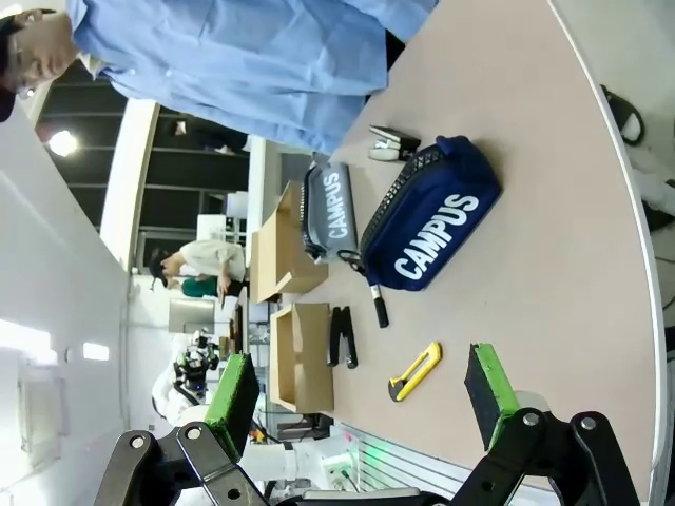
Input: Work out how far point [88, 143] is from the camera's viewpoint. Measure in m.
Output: 5.146 m
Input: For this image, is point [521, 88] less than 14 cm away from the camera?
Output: No
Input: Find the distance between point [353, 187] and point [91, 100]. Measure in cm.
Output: 665.3 cm
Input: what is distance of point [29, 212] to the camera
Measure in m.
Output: 2.212 m
